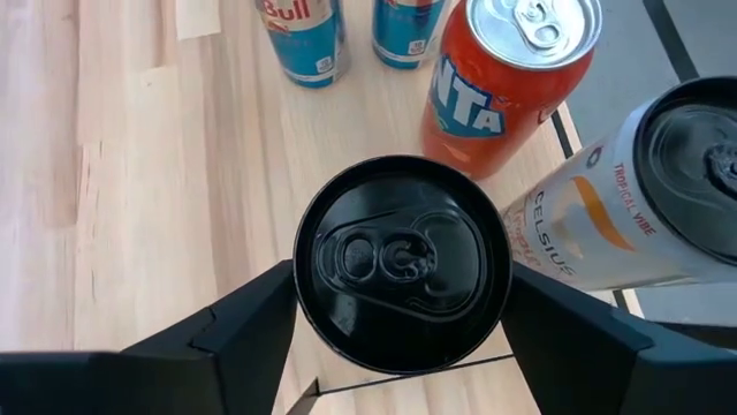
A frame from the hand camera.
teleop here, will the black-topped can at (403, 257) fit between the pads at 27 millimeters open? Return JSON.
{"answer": false}
